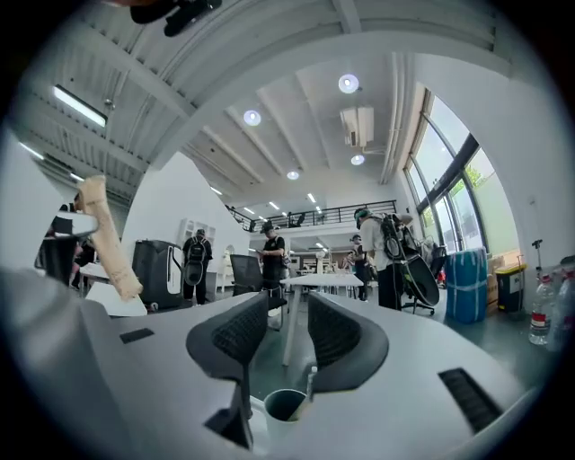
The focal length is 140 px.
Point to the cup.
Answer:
(285, 404)

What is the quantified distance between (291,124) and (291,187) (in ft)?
10.591

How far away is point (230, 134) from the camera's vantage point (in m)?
4.911

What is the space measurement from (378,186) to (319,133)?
11.926 feet

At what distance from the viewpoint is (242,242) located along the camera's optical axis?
16.635 feet

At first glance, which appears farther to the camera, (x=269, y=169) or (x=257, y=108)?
(x=269, y=169)

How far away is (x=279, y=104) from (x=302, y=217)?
5.106 meters

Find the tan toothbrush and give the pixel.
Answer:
(110,241)

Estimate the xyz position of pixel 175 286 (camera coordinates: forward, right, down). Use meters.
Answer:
(1.673, -1.756, 0.925)

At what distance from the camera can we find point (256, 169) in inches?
279.98

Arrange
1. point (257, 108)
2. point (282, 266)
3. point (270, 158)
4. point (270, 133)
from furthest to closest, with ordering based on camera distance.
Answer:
1. point (270, 158)
2. point (270, 133)
3. point (257, 108)
4. point (282, 266)

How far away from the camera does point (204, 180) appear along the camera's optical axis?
3699 millimetres

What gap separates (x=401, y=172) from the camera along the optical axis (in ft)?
13.885

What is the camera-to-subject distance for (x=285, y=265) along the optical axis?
2.372m

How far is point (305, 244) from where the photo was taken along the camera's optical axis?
7.951 meters

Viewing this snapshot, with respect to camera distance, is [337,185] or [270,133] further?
[337,185]

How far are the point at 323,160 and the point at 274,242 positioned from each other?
562.2 cm

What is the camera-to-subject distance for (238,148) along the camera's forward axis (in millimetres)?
5708

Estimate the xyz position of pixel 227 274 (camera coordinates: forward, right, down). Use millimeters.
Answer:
(3756, -1791, 1414)
